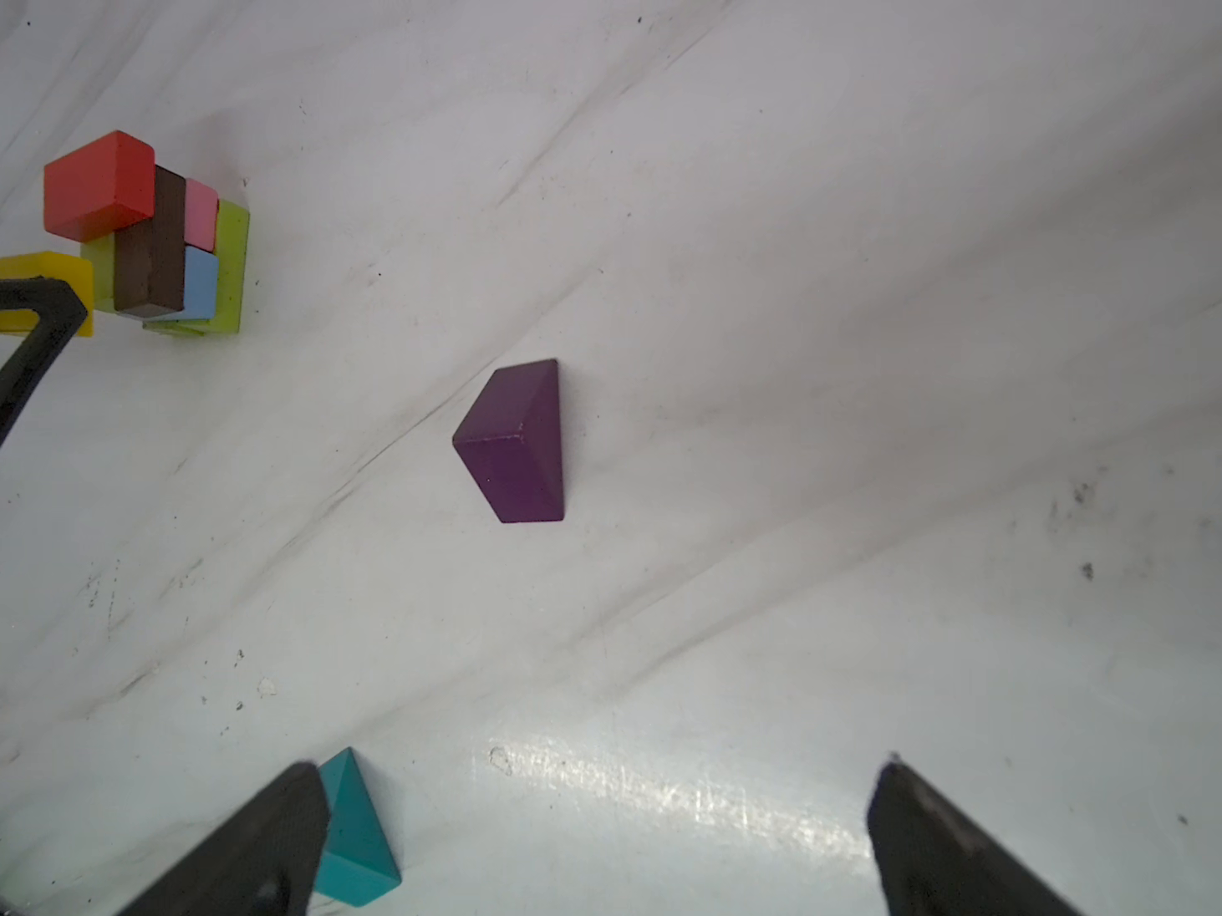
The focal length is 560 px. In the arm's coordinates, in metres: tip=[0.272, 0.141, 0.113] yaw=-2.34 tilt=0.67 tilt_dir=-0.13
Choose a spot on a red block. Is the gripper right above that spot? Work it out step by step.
Red block: at (104, 179)
Going straight down, the gripper lands at: (718, 651)
Error right in the image: about -0.249 m
Error up in the image: about 0.178 m
Image right, in the arm's axes = (cos(yaw), sin(yaw)) = (cos(-2.34), sin(-2.34)) = (-0.696, -0.718)
Image up, in the arm's axes = (-sin(yaw), cos(yaw)) = (0.718, -0.696)
Move = error right * image right + error up * image up = -0.249 * (-0.696, -0.718) + 0.178 * (0.718, -0.696) = (0.301, 0.055) m
New position = tip + move = (0.272, 0.141) + (0.301, 0.055) = (0.573, 0.196) m
Distance to move = sqrt(0.301^2 + 0.055^2) = 0.306 m
Lined up (within 0.02 m)? 0.306 >= 0.02, so no
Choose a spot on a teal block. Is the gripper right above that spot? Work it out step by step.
Teal block: at (359, 872)
Going straight down, the gripper lands at: (718, 651)
Error right in the image: about -0.146 m
Error up in the image: about -0.095 m
Image right, in the arm's axes = (cos(yaw), sin(yaw)) = (cos(-2.34), sin(-2.34)) = (-0.696, -0.718)
Image up, in the arm's axes = (-sin(yaw), cos(yaw)) = (0.718, -0.696)
Move = error right * image right + error up * image up = -0.146 * (-0.696, -0.718) + (-0.095) * (0.718, -0.696) = (0.033, 0.171) m
New position = tip + move = (0.272, 0.141) + (0.033, 0.171) = (0.305, 0.312) m
Distance to move = sqrt(0.033^2 + 0.171^2) = 0.174 m
Lined up (within 0.02 m)? 0.174 >= 0.02, so no
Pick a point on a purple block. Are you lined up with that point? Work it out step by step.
Purple block: at (510, 436)
Going straight down, the gripper lands at: (718, 651)
Error right in the image: about -0.062 m
Error up in the image: about 0.067 m
Image right, in the arm's axes = (cos(yaw), sin(yaw)) = (cos(-2.34), sin(-2.34)) = (-0.696, -0.718)
Image up, in the arm's axes = (-sin(yaw), cos(yaw)) = (0.718, -0.696)
Move = error right * image right + error up * image up = -0.062 * (-0.696, -0.718) + 0.067 * (0.718, -0.696) = (0.091, -0.002) m
New position = tip + move = (0.272, 0.141) + (0.091, -0.002) = (0.363, 0.139) m
Distance to move = sqrt(0.091^2 + (-0.002)^2) = 0.091 m
Lined up (within 0.02 m)? 0.091 >= 0.02, so no
